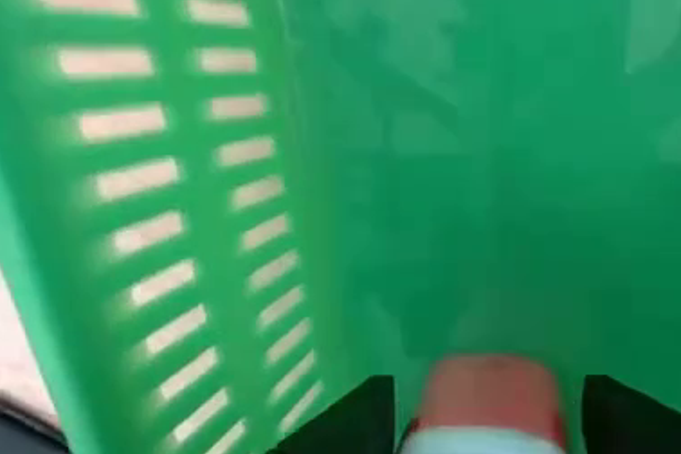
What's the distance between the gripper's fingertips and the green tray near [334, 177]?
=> 5.3 centimeters
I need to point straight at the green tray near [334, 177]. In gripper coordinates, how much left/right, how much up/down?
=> left by 3.0 centimeters, then up by 3.8 centimeters
